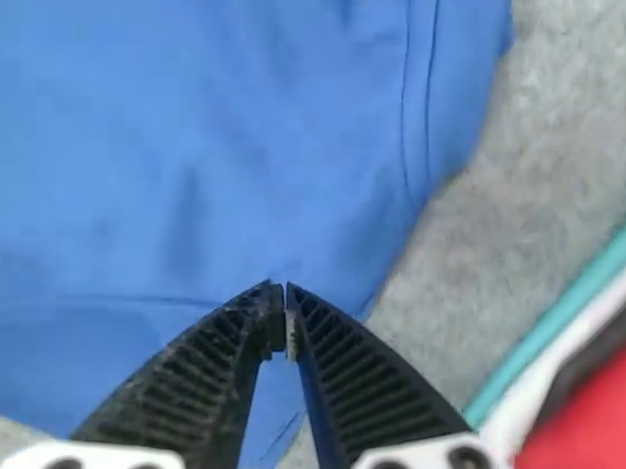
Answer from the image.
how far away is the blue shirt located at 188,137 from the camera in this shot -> Seen from the camera, the blue shirt located at 188,137 lies at a depth of 14.9 cm.
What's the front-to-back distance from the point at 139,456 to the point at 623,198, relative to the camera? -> From the camera, the point at 623,198 is more distant than the point at 139,456 by 8.3 cm.
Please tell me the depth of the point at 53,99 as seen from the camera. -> The z-distance from the camera to the point at 53,99 is 14.6 cm.
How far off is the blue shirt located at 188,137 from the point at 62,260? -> Straight-line distance, the point at 62,260 to the blue shirt located at 188,137: 6.0 cm.
